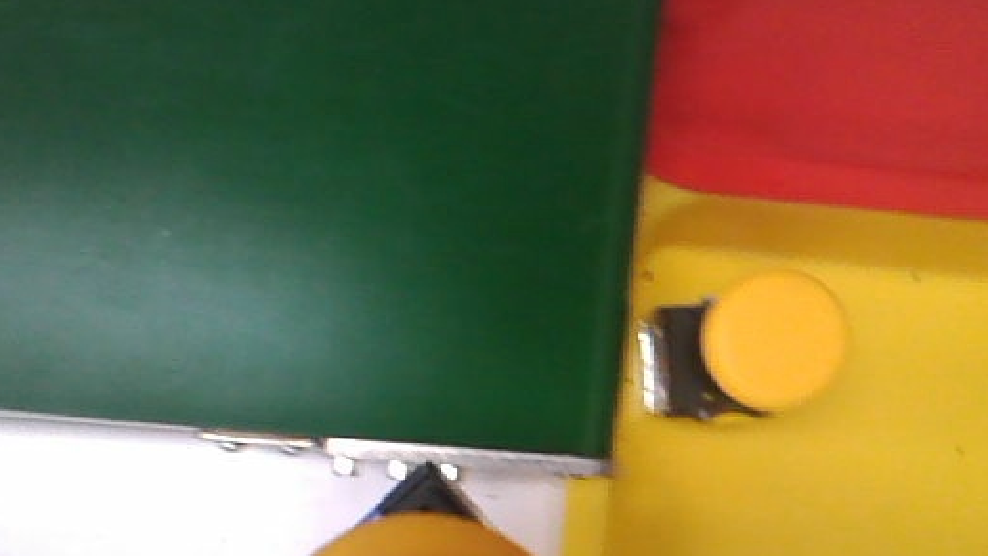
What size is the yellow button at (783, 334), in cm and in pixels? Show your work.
True size ≈ 3.7 cm
Opposite edges: (715, 380), (836, 299)
Size in the image = √((836 − 715)² + (380 − 299)²) = 146 px
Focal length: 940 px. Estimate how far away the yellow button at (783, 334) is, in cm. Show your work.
Distance from the camera = focal length × true size / size in the image = 940 × 3.7 / 146 = 23.8 cm
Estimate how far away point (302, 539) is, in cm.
31.0
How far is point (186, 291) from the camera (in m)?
0.24
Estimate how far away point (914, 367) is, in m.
0.32
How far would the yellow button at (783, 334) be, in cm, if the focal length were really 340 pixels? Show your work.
Distance from the camera = focal length × true size / size in the image = 340 × 3.7 / 146 = 8.6 cm
